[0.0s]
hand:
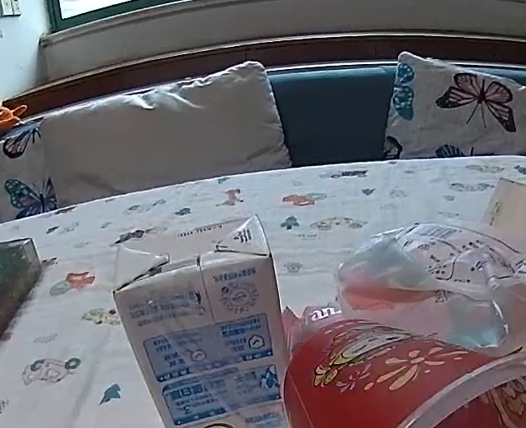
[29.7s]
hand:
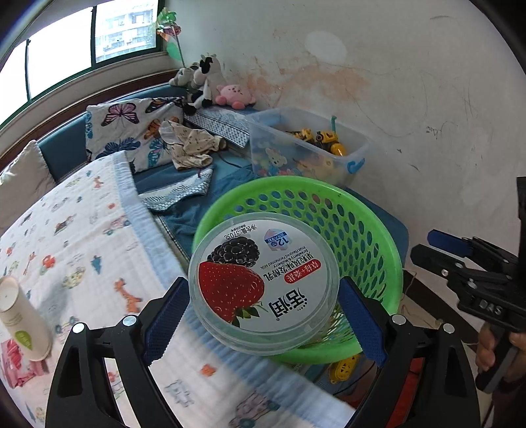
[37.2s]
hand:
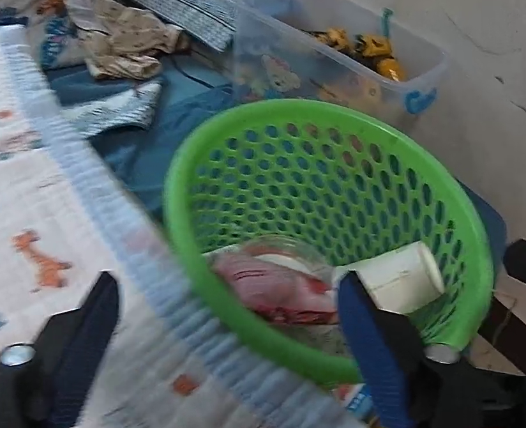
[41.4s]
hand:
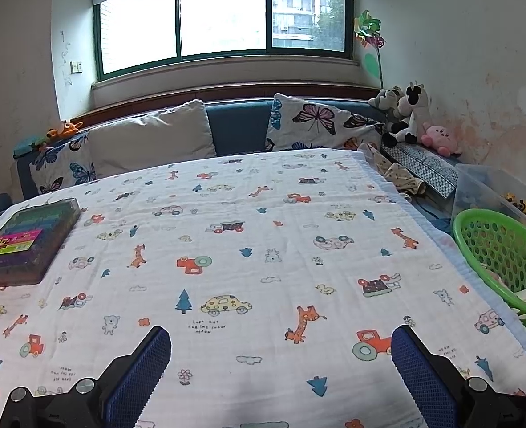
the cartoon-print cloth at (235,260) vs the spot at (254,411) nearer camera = spot at (254,411)
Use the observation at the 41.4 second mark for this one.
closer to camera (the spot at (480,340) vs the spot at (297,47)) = spot at (480,340)
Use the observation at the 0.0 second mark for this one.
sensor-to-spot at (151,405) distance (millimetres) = 274
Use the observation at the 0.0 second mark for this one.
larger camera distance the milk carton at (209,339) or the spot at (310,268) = spot at (310,268)
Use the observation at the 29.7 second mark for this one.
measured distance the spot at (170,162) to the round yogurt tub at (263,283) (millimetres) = 955
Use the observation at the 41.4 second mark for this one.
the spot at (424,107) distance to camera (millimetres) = 1185
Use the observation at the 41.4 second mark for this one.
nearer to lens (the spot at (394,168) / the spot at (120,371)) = spot at (120,371)
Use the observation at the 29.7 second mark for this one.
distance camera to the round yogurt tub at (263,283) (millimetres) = 105
